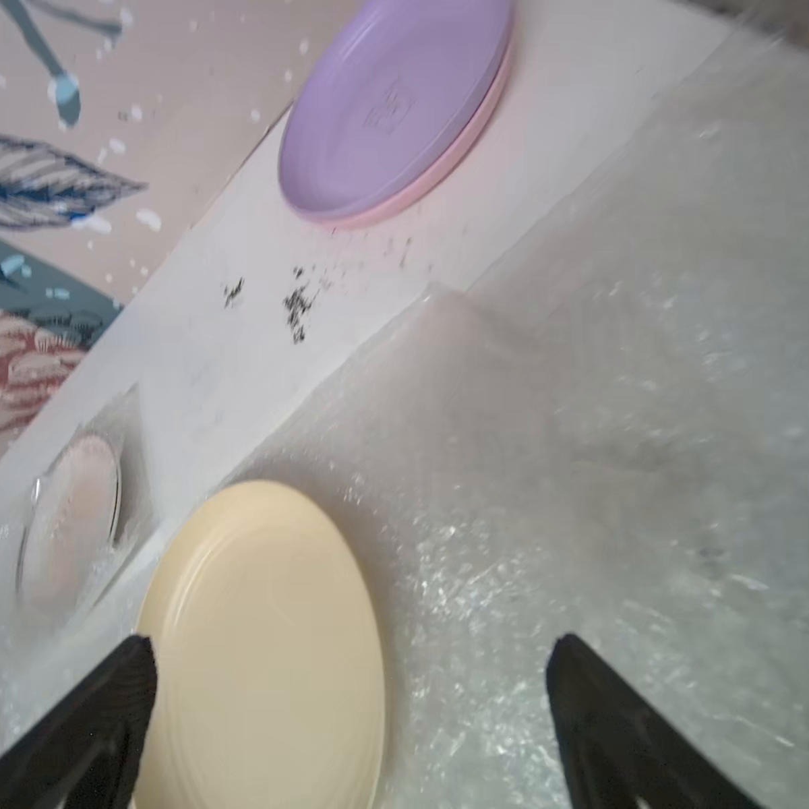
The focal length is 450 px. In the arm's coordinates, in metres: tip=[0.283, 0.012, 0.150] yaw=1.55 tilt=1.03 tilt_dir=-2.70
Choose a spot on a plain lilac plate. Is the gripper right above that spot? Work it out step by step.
Plain lilac plate: at (380, 105)
Where the gripper would land: (542, 638)
Gap right in the image ≈ -0.060 m
Gap up in the image ≈ 0.340 m
Image right, in the arm's axes = (cos(yaw), sin(yaw)) = (cos(1.55), sin(1.55)) = (0.021, 1.000)
Image up, in the arm's axes = (-sin(yaw), cos(yaw)) = (-1.000, 0.021)
Move = gap right × image right + gap up × image up = -0.060 × (0.021, 1.000) + 0.340 × (-1.000, 0.021) = (-0.341, -0.053) m
New position = tip + move = (0.283, 0.012) + (-0.341, -0.053) = (-0.058, -0.041) m
Distance to move = √((-0.341)² + (-0.053)²) = 0.345 m
Lined up (within 0.02 m)? 0.345 ≥ 0.02, so no
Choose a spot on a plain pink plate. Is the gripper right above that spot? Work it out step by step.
Plain pink plate: at (451, 158)
Where the gripper would land: (542, 638)
Gap right in the image ≈ -0.010 m
Gap up in the image ≈ 0.253 m
Image right, in the arm's axes = (cos(yaw), sin(yaw)) = (cos(1.55), sin(1.55)) = (0.021, 1.000)
Image up, in the arm's axes = (-sin(yaw), cos(yaw)) = (-1.000, 0.021)
Move = gap right × image right + gap up × image up = -0.010 × (0.021, 1.000) + 0.253 × (-1.000, 0.021) = (-0.253, -0.005) m
New position = tip + move = (0.283, 0.012) + (-0.253, -0.005) = (0.030, 0.007) m
Distance to move = √((-0.253)² + (-0.005)²) = 0.253 m
Lined up (within 0.02 m)? 0.253 ≥ 0.02, so no
